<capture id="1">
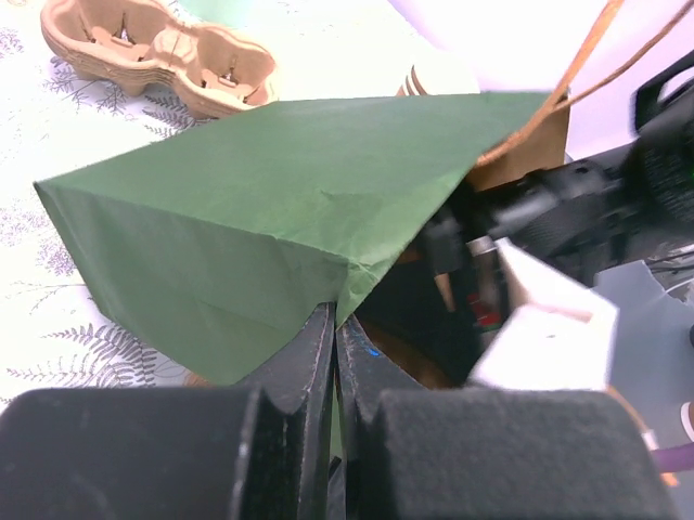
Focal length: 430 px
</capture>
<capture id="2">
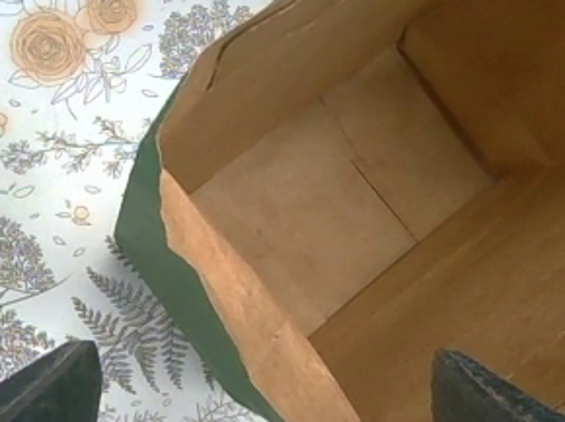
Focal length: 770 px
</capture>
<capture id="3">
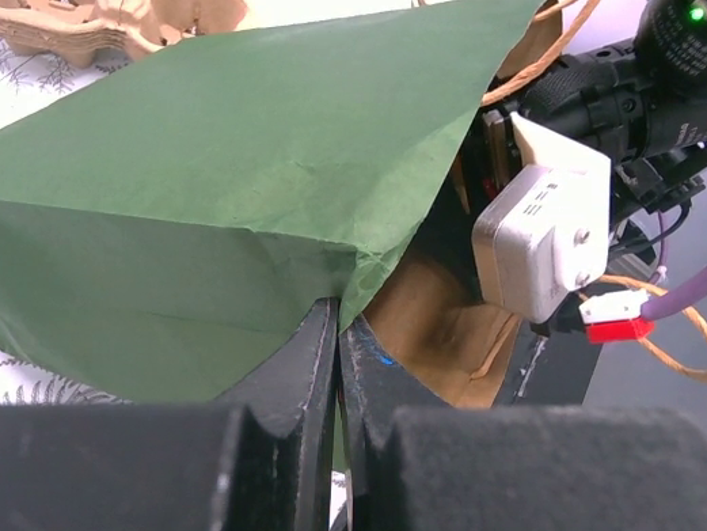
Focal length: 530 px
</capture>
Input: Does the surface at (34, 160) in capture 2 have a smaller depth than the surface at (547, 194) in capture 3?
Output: No
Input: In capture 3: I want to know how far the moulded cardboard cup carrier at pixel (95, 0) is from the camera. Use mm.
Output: 404 millimeters
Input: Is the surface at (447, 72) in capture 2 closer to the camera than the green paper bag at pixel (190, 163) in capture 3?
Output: No
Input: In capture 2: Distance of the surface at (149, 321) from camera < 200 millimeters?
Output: No
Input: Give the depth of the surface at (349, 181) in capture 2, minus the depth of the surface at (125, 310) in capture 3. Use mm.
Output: 263 millimeters
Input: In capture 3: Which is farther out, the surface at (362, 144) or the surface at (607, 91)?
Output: The surface at (607, 91)
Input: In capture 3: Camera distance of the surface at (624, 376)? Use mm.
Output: 497 millimeters
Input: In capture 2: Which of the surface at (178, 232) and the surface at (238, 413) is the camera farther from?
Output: The surface at (238, 413)
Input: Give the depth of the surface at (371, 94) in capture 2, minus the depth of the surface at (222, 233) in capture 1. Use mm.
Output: 304 millimeters
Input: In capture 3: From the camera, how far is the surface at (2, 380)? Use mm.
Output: 320 millimeters
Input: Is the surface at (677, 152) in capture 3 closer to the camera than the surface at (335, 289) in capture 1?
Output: No
